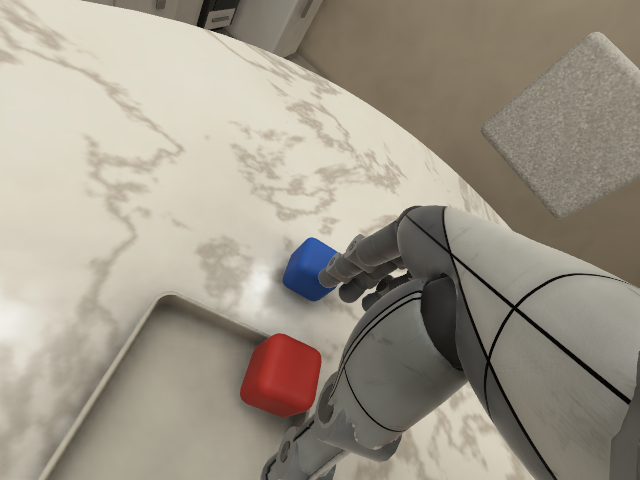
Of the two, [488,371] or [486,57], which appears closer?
[488,371]

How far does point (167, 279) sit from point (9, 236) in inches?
3.51

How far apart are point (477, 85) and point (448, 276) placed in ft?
8.610

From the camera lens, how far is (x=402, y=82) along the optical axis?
2363 mm

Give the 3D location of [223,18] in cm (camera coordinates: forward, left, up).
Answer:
(183.7, 56.2, 128.9)

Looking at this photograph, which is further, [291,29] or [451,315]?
[291,29]

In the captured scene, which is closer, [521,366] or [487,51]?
[521,366]

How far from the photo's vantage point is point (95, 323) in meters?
0.187

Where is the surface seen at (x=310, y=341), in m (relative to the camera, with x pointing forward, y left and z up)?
(0.262, 0.008, -0.084)

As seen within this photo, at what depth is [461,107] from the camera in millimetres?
2337

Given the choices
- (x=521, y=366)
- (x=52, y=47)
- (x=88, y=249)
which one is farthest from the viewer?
(x=52, y=47)

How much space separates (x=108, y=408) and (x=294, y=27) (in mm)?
2373

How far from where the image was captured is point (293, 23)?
1973 mm

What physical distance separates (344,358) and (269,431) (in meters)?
0.144

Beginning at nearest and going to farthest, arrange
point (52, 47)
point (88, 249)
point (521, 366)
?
point (521, 366), point (88, 249), point (52, 47)

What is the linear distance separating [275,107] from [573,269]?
416 mm

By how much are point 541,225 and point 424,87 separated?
1.534 m

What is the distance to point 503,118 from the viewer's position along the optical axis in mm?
1164

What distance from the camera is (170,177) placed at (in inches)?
10.65

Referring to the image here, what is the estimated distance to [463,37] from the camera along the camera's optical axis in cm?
208.5

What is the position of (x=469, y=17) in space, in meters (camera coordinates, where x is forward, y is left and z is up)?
(2.014, -0.954, 1.419)

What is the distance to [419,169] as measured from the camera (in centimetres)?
58.1

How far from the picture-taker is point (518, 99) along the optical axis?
1.122 meters
